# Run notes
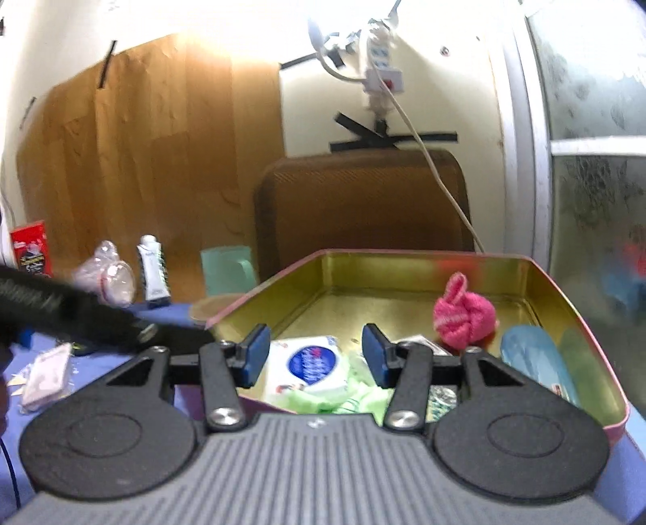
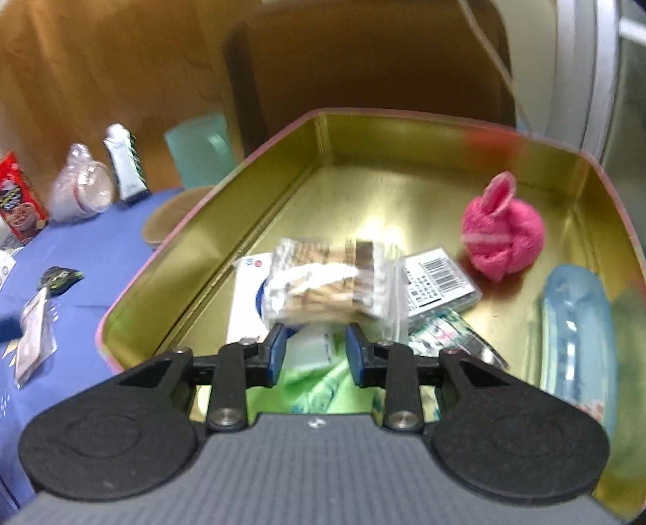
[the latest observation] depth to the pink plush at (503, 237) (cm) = 17.3
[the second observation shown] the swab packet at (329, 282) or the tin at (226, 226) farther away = tin
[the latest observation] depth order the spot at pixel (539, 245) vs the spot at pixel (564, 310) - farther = spot at pixel (539, 245)
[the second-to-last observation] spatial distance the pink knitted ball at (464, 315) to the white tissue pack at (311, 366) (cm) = 15.6
